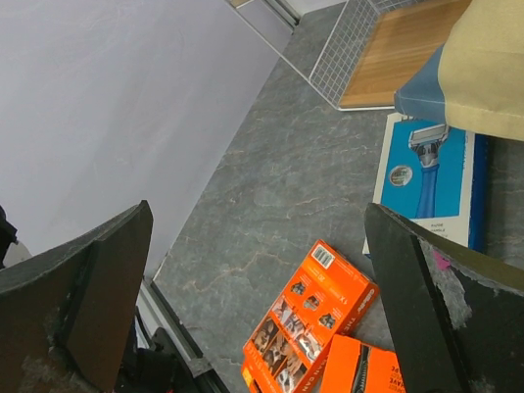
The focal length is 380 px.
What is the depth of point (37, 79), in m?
0.72
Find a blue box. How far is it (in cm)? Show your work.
Position in the image: (431, 180)
Opposite edges: (379, 167), (485, 193)
Size in pixels = √((485 - 379)² + (193 - 167)²) = 109 px
True size ≈ 11.9 cm
Distance = focal length × true size / size in pixels = 380 × 11.9 / 109 = 41.5 cm
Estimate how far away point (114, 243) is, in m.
0.11
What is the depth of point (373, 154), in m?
0.53
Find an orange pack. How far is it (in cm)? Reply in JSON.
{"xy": [328, 295], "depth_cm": 43.4}
